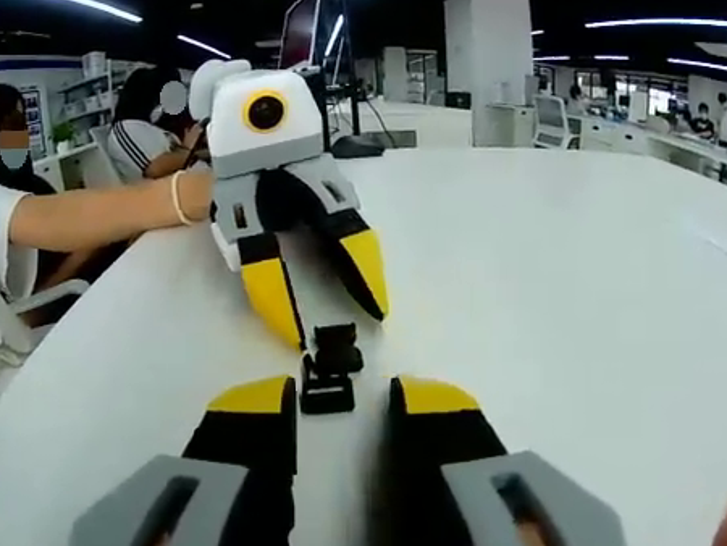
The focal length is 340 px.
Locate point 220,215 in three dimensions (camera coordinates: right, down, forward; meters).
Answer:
(-0.084, -0.033, 0.188)

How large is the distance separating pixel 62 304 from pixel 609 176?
103.1 centimetres

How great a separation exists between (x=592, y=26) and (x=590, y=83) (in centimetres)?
99.3

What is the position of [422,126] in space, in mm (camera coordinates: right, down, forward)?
(381, -911, 1998)

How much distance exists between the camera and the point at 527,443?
0.361ft

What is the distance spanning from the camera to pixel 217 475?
6.2 cm

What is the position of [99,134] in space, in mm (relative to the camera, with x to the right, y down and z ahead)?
(-1053, -522, 982)

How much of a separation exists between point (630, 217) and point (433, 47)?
5963mm

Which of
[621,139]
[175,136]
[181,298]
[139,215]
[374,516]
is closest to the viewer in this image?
[374,516]

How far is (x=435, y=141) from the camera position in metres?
2.039

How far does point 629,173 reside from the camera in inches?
20.21

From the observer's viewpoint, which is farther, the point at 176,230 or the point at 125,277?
the point at 176,230

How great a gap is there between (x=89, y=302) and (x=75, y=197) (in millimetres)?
192

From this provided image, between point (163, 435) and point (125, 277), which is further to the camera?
point (125, 277)

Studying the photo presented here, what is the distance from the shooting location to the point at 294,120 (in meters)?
0.189

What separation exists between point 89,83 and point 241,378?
19.541 ft

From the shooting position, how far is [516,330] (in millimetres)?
169

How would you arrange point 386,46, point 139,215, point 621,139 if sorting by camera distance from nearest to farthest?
1. point 139,215
2. point 621,139
3. point 386,46

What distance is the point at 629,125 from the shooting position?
6.334 ft

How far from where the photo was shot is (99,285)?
21.2 cm

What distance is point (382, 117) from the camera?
1959 millimetres

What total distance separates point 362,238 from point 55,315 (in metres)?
0.638

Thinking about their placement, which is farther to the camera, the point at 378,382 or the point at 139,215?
the point at 139,215
